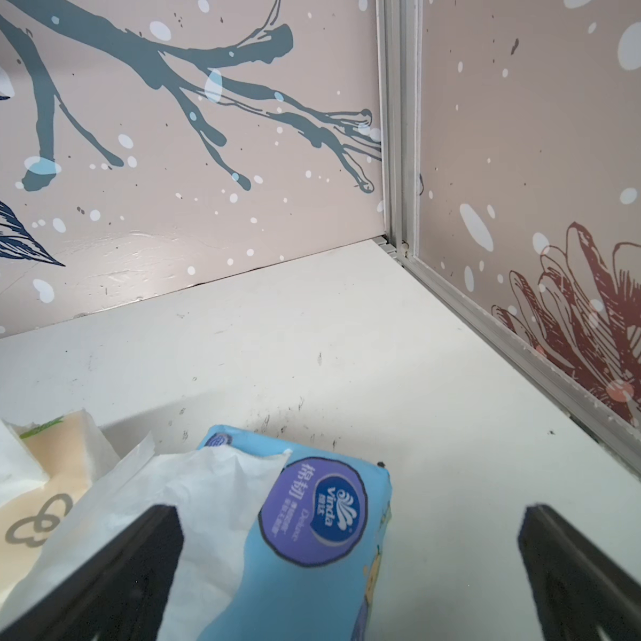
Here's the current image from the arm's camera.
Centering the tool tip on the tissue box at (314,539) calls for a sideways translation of 0.014m to the left.
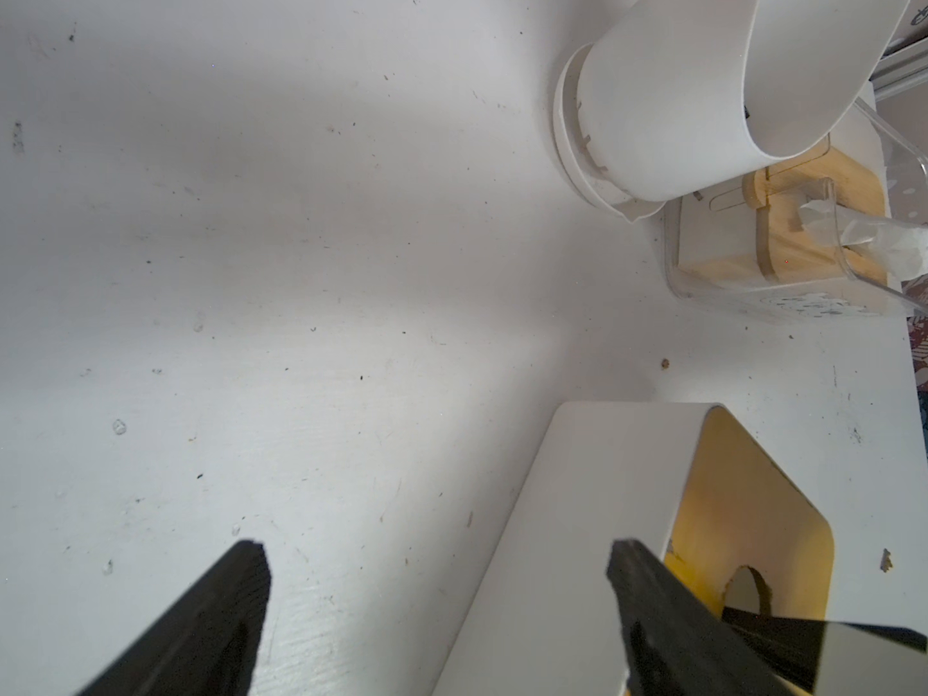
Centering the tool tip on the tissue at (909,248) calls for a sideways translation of 0.261m to the right.
